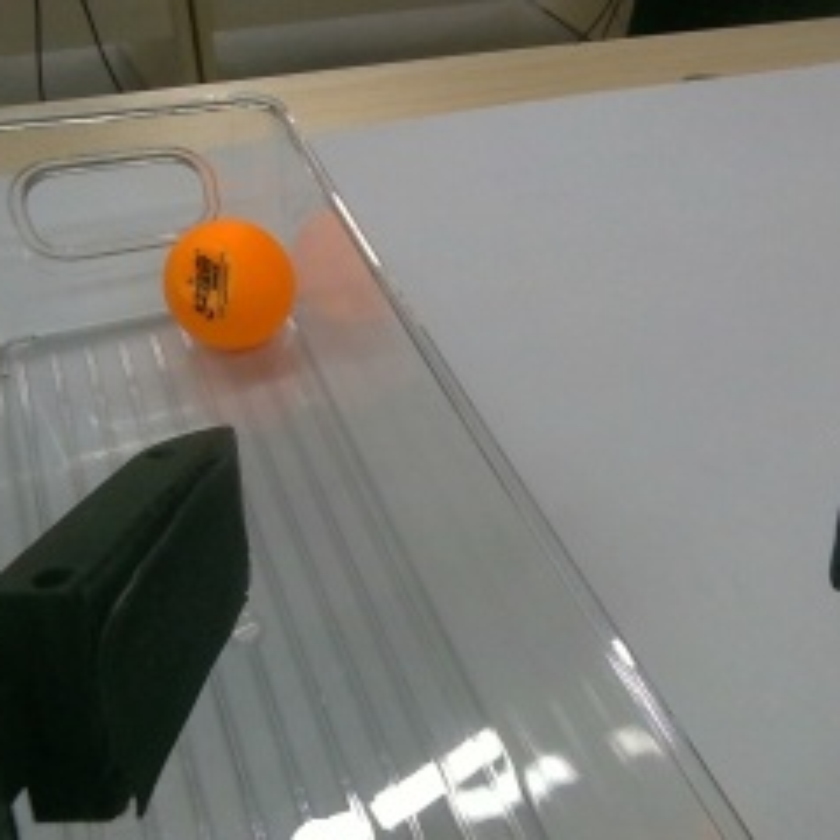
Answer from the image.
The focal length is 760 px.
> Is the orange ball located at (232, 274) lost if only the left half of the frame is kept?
No.
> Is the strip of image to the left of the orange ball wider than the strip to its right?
No.
